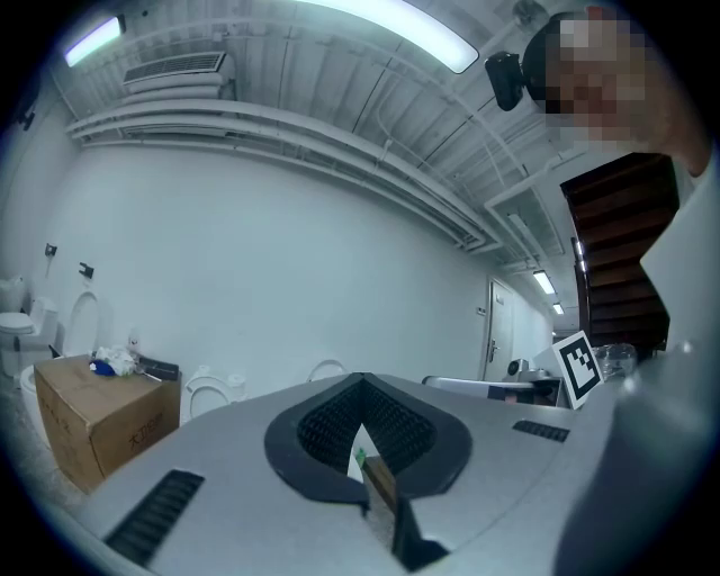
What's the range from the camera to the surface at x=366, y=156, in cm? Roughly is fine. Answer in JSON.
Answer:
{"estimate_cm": 125}
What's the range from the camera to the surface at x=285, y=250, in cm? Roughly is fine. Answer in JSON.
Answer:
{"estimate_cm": 122}
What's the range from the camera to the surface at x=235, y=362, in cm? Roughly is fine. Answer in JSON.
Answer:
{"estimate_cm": 96}
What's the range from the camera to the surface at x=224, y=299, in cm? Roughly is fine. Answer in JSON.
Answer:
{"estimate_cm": 100}
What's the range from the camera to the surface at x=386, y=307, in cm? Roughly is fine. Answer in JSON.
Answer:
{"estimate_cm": 149}
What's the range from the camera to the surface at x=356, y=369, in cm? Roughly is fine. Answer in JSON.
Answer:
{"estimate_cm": 129}
